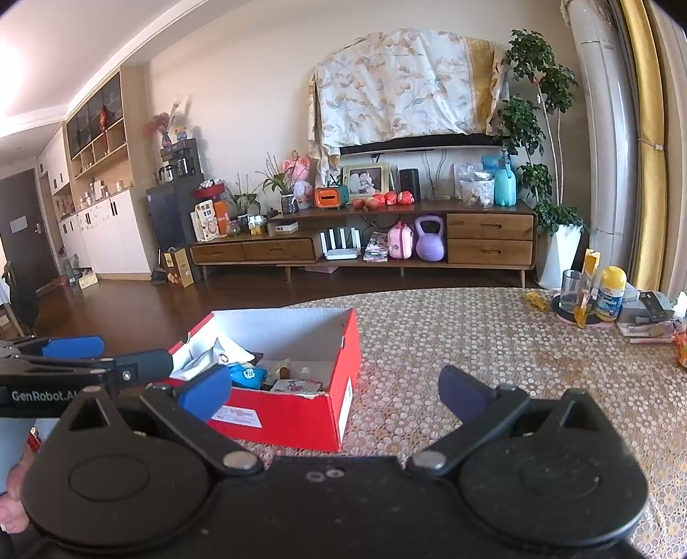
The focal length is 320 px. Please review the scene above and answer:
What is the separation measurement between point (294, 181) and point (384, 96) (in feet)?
2.820

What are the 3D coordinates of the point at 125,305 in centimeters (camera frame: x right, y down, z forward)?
(-193.0, 21.6, 236.7)

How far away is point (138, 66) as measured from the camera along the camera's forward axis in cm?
224.8

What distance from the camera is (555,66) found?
116.4 cm

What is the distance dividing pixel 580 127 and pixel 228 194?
265.1cm

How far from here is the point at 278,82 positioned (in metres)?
2.012

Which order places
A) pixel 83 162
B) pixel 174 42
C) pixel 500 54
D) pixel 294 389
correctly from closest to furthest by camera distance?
pixel 294 389 < pixel 500 54 < pixel 174 42 < pixel 83 162

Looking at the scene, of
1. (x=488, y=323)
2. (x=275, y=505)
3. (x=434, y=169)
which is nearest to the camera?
(x=275, y=505)

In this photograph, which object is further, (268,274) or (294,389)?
(268,274)

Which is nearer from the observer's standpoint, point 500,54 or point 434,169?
point 500,54

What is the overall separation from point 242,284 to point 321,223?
2.606 ft

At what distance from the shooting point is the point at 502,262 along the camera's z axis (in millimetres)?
1661

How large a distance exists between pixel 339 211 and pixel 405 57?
3.506 ft

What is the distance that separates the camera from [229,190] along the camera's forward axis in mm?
2546

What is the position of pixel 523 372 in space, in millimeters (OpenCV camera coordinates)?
(295, 149, 449)

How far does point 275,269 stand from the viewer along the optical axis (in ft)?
8.261

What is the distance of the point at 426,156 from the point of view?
1921mm

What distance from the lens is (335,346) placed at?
0.548 m

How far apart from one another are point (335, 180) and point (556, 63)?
1.630m

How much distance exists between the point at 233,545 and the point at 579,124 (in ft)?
6.975

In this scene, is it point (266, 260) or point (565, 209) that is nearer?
point (565, 209)

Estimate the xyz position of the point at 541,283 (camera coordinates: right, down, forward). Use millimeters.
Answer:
(1189, 10, 1663)

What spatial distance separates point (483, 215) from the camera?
1603 millimetres
